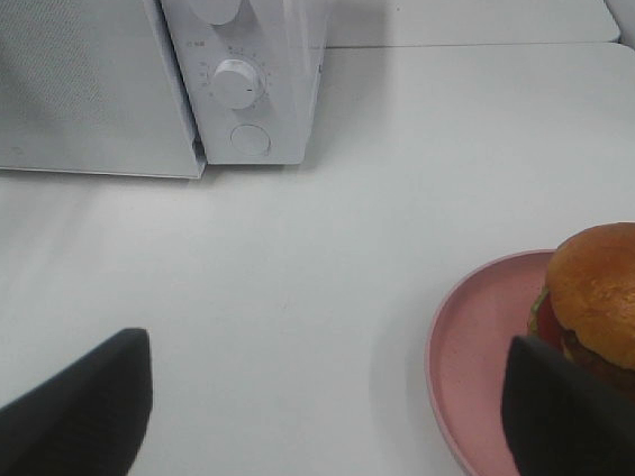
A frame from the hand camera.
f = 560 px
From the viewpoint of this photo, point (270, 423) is 36 centimetres away.
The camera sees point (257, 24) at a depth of 42 centimetres.
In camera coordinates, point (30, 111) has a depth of 50 centimetres.
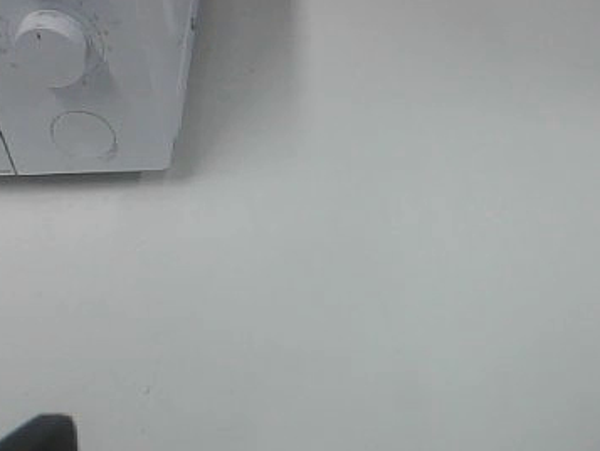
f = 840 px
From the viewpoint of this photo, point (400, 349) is 43 centimetres away.
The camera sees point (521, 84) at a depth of 59 centimetres.
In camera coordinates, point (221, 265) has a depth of 48 centimetres.
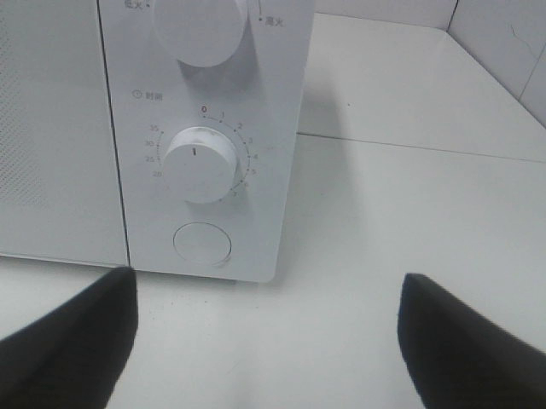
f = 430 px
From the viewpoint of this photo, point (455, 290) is 31 centimetres away.
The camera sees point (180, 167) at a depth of 21 centimetres.
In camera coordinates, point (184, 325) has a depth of 26 centimetres.
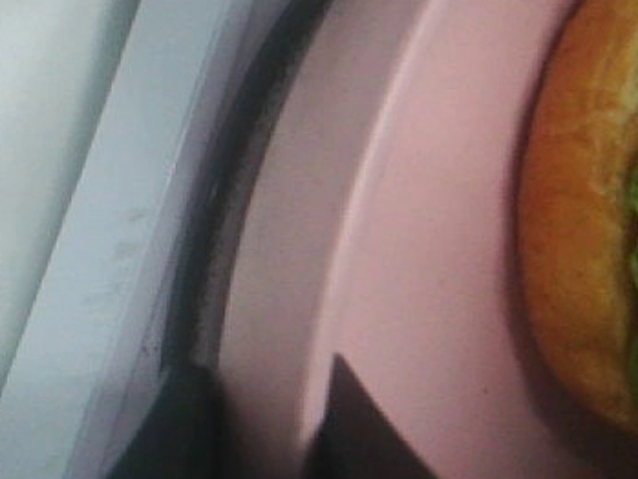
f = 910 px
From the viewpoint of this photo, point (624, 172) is 16 centimetres away.
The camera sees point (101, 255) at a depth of 17 centimetres.
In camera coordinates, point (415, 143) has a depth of 15 centimetres.
